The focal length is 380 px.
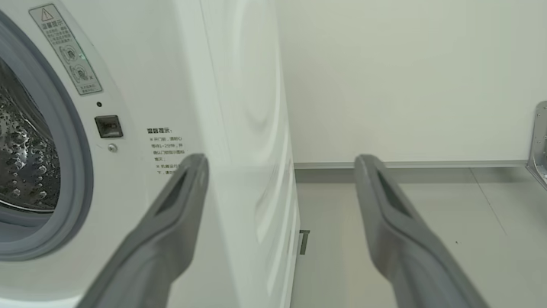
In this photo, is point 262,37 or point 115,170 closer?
point 115,170

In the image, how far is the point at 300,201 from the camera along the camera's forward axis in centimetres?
101.0

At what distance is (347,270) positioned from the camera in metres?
0.784

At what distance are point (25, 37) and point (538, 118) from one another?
3.294 ft

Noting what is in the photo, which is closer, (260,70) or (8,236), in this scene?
(8,236)

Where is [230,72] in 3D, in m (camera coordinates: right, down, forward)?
(-0.046, -0.083, 0.383)

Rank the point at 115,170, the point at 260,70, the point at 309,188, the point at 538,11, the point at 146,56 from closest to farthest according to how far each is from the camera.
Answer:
the point at 146,56 < the point at 115,170 < the point at 260,70 < the point at 538,11 < the point at 309,188

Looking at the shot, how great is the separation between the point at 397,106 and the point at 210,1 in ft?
2.266

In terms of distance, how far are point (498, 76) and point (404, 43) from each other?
22.5cm

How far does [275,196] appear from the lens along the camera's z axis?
0.592 meters

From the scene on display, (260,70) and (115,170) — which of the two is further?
(260,70)

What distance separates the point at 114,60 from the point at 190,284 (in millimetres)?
232

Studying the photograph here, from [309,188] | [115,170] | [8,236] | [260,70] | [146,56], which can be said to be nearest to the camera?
[146,56]

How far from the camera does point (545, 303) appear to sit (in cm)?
66.2

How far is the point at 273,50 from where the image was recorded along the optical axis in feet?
2.117

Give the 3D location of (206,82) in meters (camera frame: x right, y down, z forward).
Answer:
(-0.058, -0.060, 0.315)

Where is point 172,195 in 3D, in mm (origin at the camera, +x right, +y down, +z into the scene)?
(-26, 10, 93)

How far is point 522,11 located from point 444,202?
0.458 meters

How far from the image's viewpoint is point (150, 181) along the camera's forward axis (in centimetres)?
33.0

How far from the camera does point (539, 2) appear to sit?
30.69 inches

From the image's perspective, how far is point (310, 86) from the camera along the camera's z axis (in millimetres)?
935

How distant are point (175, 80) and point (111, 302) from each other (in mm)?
244

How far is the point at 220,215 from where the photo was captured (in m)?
0.340
